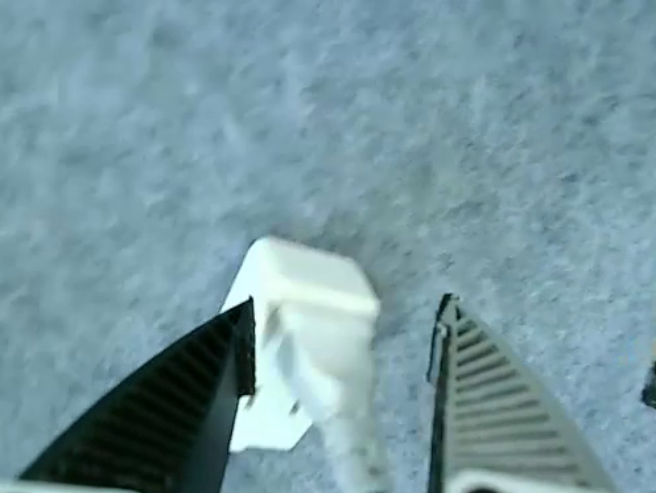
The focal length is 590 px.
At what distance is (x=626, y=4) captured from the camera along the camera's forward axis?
0.480 ft

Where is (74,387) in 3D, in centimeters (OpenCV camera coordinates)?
(-7.2, 4.0, 16.7)

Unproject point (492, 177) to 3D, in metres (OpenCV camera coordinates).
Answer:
(0.044, -0.018, 0.162)

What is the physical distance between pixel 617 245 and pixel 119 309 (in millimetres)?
143

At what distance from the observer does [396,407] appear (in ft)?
0.638

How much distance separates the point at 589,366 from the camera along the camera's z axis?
202 millimetres

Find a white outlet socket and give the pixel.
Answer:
(310, 323)

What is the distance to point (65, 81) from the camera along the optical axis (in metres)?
0.128

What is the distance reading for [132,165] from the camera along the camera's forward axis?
0.459 feet

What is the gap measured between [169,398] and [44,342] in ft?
0.261

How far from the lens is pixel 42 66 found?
0.413ft

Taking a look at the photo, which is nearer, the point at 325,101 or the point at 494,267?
the point at 325,101

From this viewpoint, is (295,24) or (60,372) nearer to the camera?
(295,24)

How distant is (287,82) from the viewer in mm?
136

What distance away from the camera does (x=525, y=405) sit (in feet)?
0.317

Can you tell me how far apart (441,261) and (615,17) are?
0.243 ft

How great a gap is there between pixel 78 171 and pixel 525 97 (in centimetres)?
11.1
